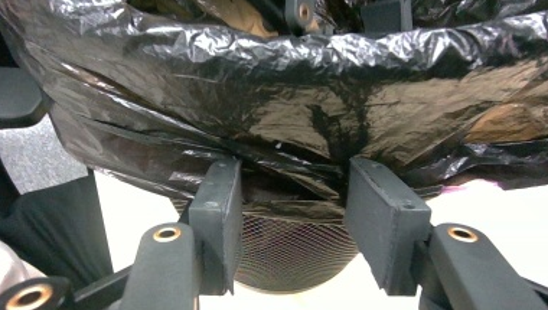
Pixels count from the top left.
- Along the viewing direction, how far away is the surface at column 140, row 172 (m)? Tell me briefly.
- I'd say 0.102 meters.
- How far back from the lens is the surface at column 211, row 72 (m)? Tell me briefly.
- The camera is 0.074 meters from the surface at column 211, row 72.
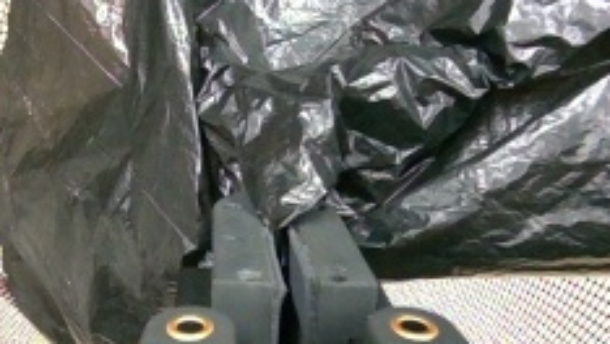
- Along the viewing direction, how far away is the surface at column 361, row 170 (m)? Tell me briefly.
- I'd say 0.131 meters.
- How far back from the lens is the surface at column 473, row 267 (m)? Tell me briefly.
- The camera is 0.133 meters from the surface at column 473, row 267.
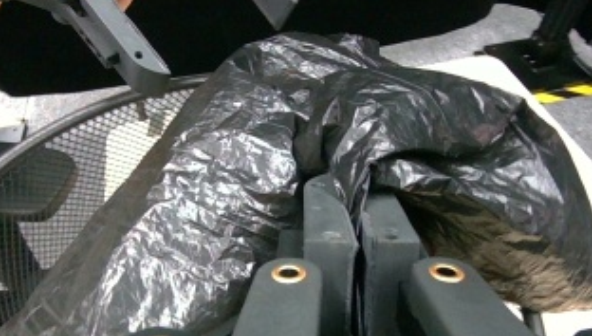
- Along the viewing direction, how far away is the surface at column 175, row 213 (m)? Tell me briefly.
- I'd say 0.099 meters.
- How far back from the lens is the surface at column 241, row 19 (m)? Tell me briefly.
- The camera is 1.318 meters from the surface at column 241, row 19.
